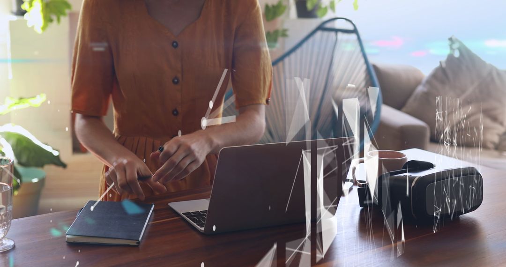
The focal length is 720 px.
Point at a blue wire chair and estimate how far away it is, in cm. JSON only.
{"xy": [326, 84], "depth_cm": 286.8}
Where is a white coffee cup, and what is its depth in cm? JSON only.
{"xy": [383, 163], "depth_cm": 151.6}
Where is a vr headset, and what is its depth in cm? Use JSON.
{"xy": [426, 190], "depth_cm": 137.6}
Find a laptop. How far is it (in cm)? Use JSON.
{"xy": [267, 184], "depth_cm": 128.9}
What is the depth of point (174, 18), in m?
1.803
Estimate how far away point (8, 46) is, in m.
3.003
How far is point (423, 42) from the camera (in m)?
3.416
